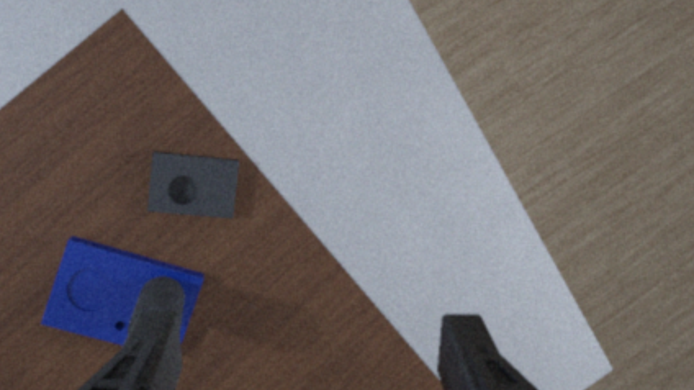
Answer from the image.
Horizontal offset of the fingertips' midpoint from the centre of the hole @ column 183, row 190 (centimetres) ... 4.9 centimeters
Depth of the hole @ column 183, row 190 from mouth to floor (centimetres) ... 1.1 centimeters
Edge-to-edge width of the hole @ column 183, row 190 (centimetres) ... 2.3 centimeters
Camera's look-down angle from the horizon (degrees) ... 73 degrees
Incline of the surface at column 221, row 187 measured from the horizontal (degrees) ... 0 degrees
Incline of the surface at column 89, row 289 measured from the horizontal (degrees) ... 0 degrees
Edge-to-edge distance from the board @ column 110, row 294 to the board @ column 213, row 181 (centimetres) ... 3.8 centimeters
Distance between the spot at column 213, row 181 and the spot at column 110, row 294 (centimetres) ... 11.9 centimeters
